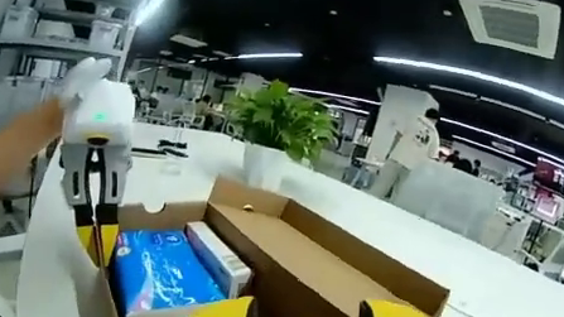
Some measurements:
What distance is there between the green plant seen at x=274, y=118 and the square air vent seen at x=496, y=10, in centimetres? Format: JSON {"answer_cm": 229.3}
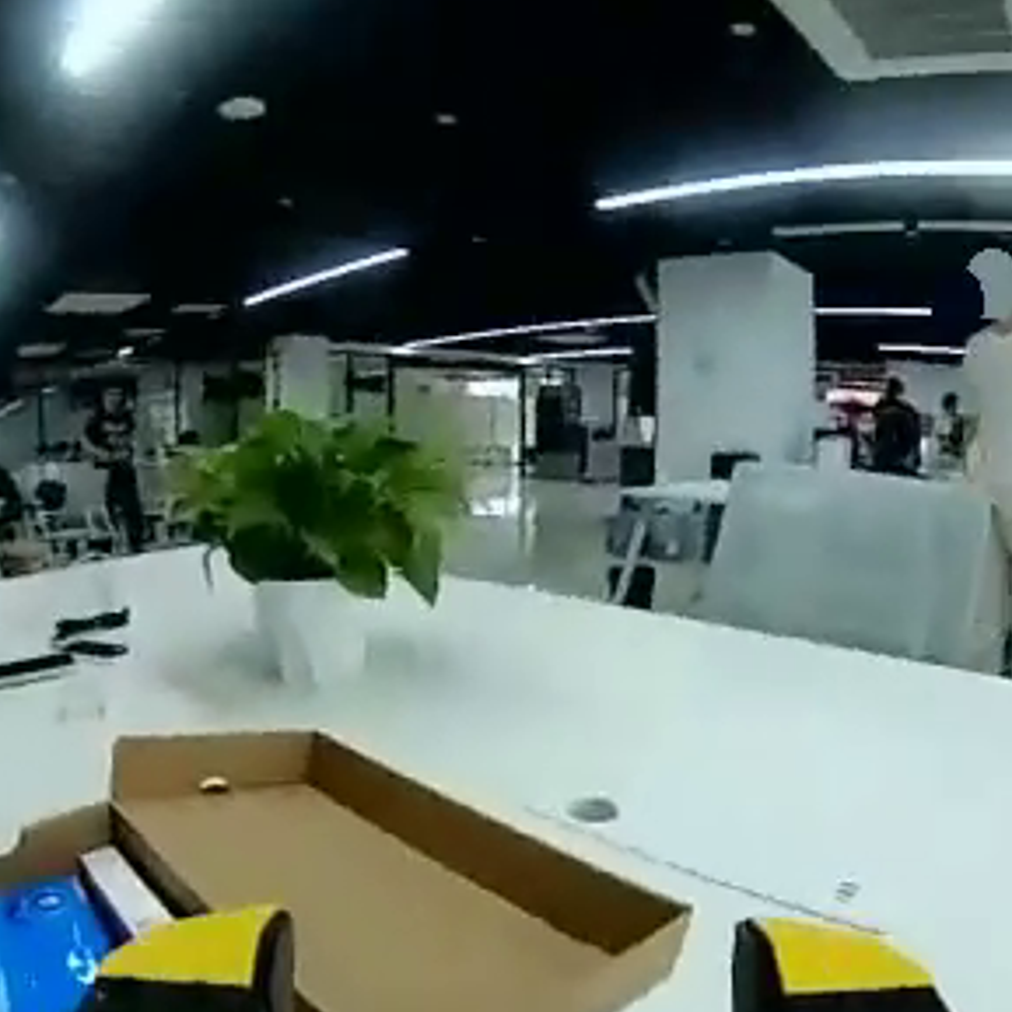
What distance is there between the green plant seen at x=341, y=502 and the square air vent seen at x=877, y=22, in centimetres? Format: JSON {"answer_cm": 243.0}
